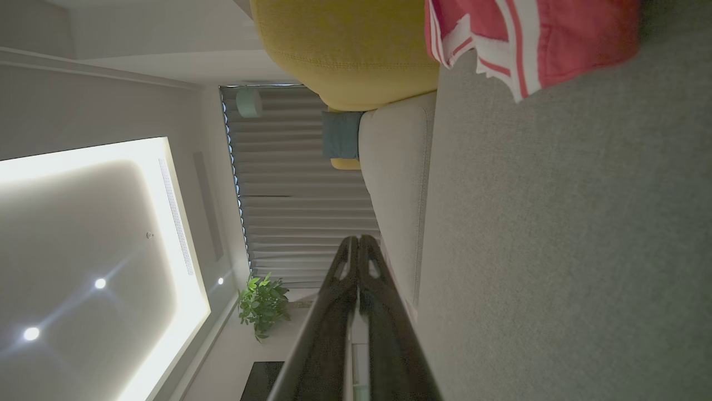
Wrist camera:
I want to know how far the surface at <344, 221> is from the camera. Use a full sentence.
Answer: Seen from the camera, the surface at <344, 221> lies at a depth of 399.9 cm.
What's the camera depth reading for the surface at <606, 348>? Use a full sentence.
Answer: In camera coordinates, the surface at <606, 348> has a depth of 12.6 cm.
Calculate the distance from the surface at <513, 340> to the garment at pixel <528, 39>. Use a full sentence.
Answer: The real-world distance between the surface at <513, 340> and the garment at pixel <528, 39> is approximately 18.4 cm.
Is it the case that the surface at <365, 288> lies farther from the camera than the garment at pixel <528, 39>?
Answer: No
Give the depth of the surface at <561, 68> relative to the camera. Use a full sentence.
Answer: In this image, the depth of the surface at <561, 68> is roughly 10.9 cm.
